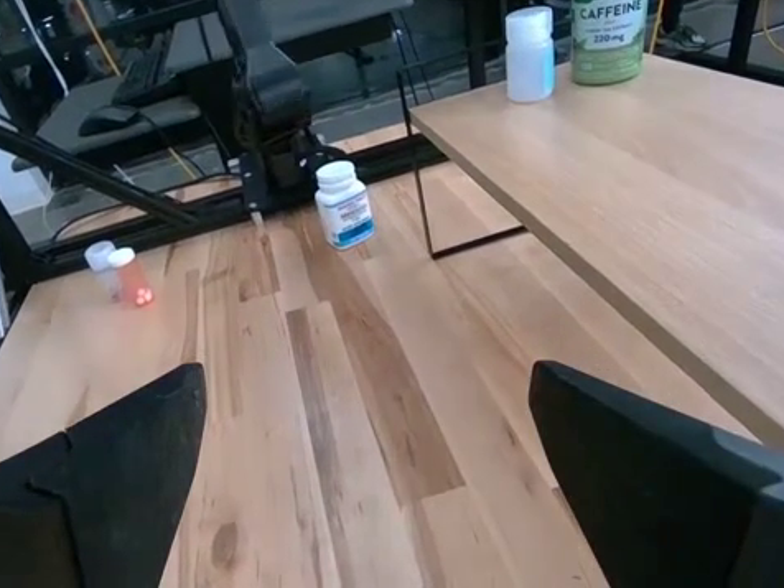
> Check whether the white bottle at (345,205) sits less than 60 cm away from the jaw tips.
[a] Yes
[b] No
a
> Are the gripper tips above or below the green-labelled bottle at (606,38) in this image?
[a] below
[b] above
a
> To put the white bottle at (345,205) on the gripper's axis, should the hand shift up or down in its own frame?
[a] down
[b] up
a
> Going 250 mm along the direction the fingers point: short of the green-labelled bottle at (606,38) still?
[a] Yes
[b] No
a
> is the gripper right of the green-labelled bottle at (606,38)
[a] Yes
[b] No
b
